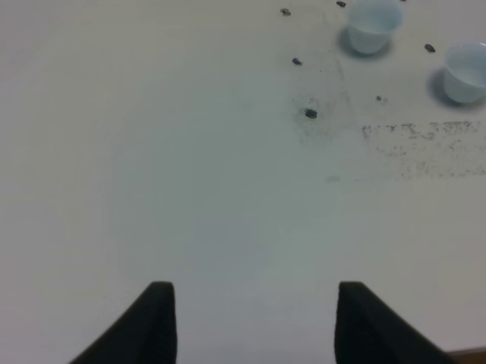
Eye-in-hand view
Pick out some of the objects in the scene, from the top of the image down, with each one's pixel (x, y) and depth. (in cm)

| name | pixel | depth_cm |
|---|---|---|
| white cup | [372, 23] | 47.3 |
| white cup | [465, 75] | 44.5 |
| small black bean | [312, 114] | 43.2 |

